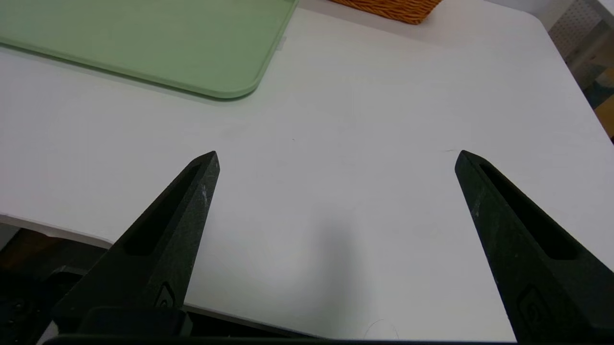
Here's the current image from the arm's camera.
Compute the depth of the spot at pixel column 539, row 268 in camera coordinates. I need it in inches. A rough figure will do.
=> 3 inches
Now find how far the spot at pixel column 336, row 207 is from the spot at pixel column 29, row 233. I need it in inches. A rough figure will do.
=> 9 inches
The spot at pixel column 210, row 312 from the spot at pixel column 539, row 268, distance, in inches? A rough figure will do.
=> 7 inches
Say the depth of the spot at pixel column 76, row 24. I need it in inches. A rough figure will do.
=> 12 inches
